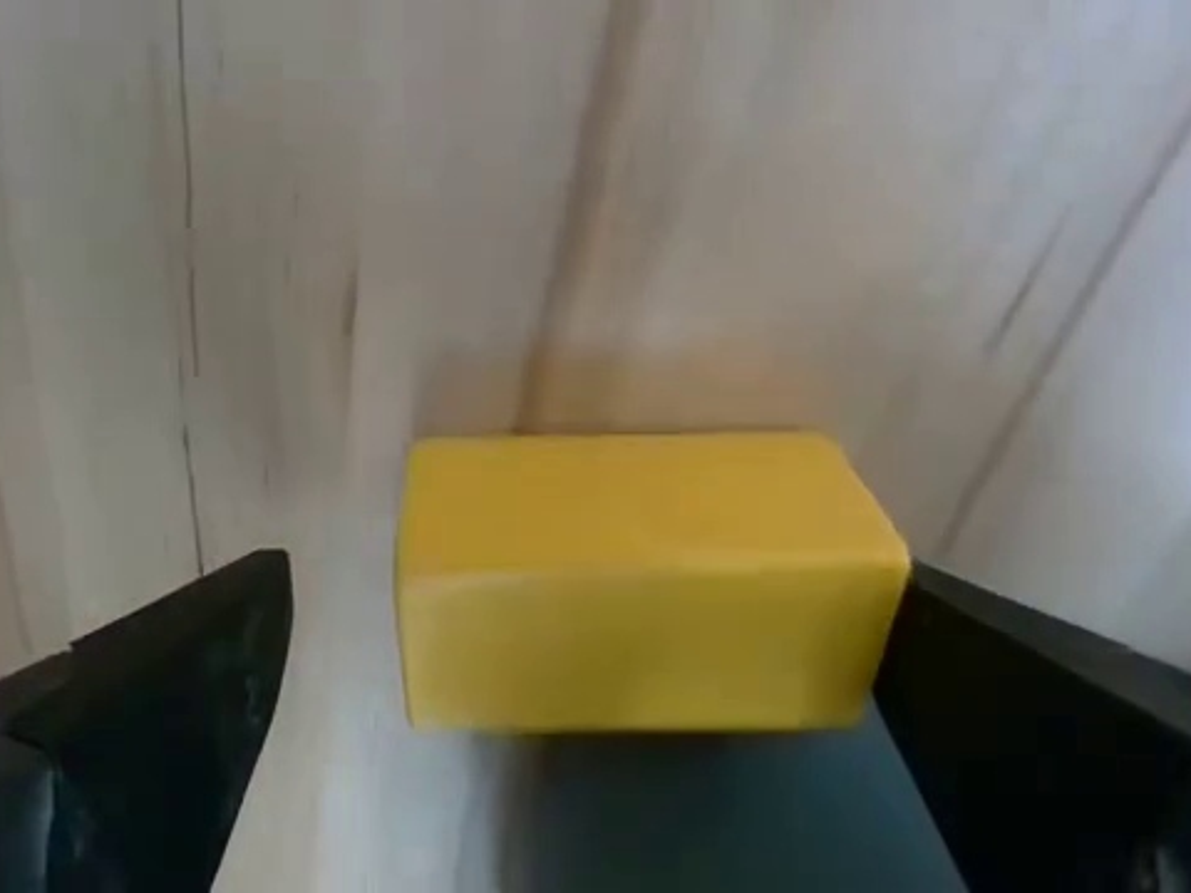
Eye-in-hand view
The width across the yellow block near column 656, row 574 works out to 4 centimeters.
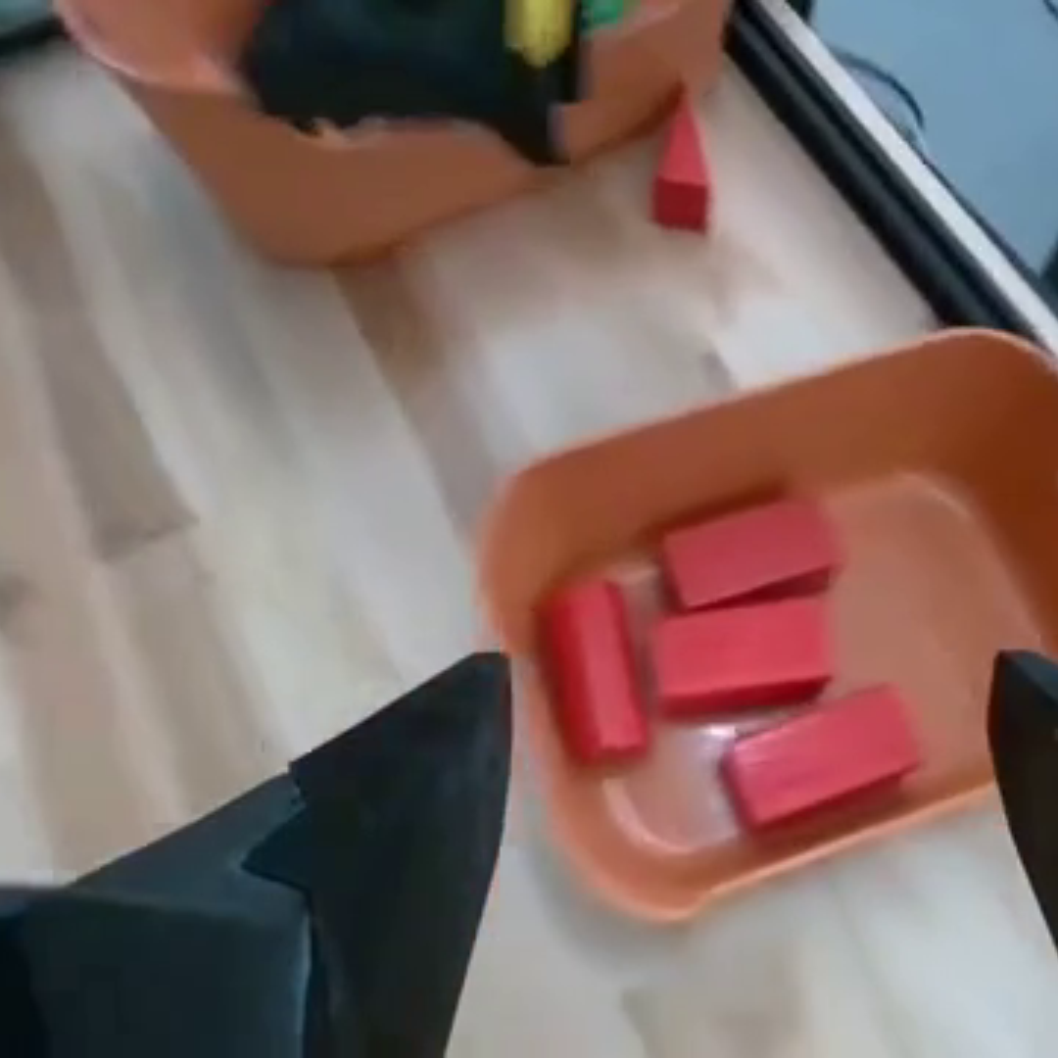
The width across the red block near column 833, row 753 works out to 3 centimeters.
